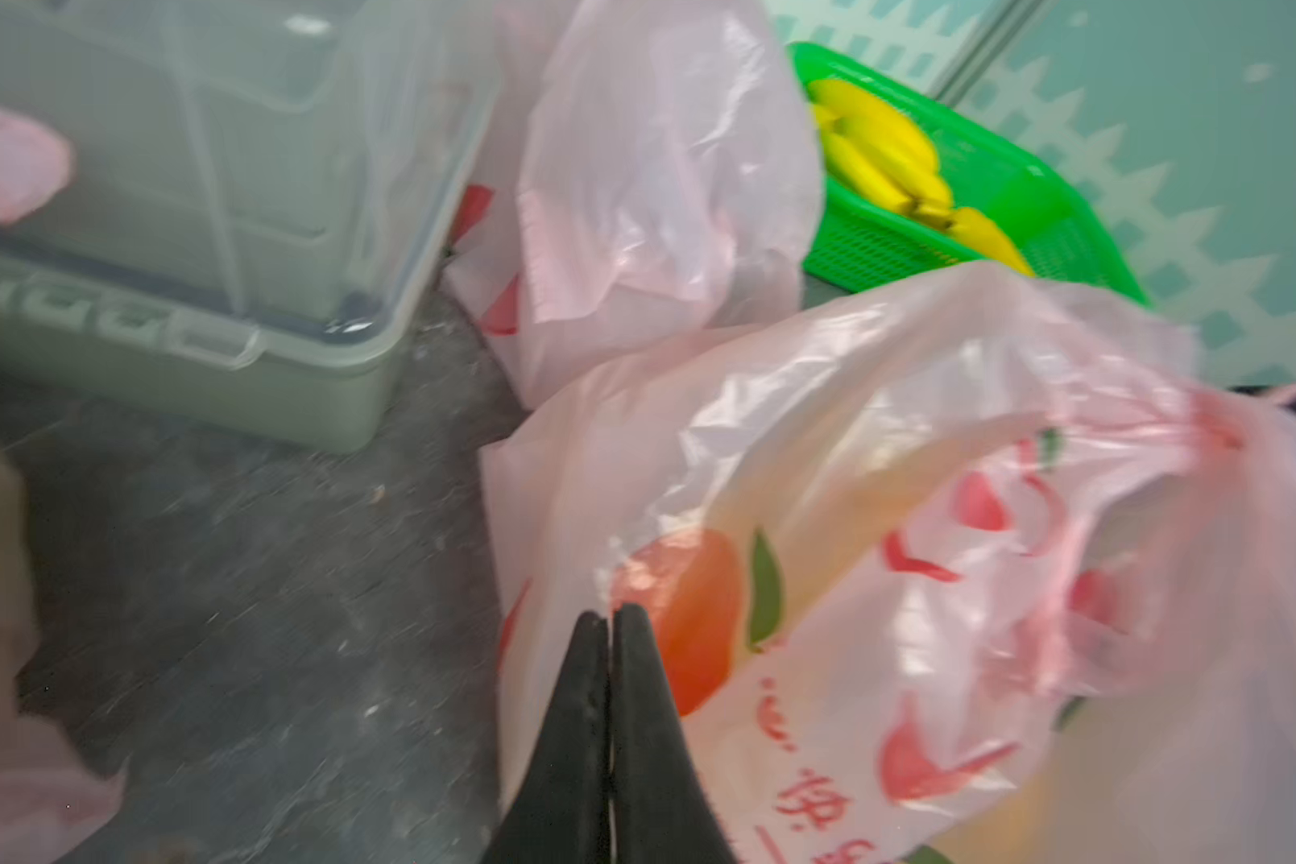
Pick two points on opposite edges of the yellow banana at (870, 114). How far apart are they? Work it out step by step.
Actual size ≈ 13.9 cm
Edge pixels: (816, 81), (937, 155)
Apparent size = sqrt((937 - 816)^2 + (155 - 81)^2) = 142 px
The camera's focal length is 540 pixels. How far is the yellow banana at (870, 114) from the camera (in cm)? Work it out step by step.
Distance from the camera = focal length * actual size / apparent size = 540 * 13.9 / 142 = 52.9 cm
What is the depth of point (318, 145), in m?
0.14
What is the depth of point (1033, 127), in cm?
66.7
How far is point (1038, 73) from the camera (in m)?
0.66
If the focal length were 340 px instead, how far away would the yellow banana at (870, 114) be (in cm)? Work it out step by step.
Distance from the camera = focal length * actual size / apparent size = 340 * 13.9 / 142 = 33.3 cm
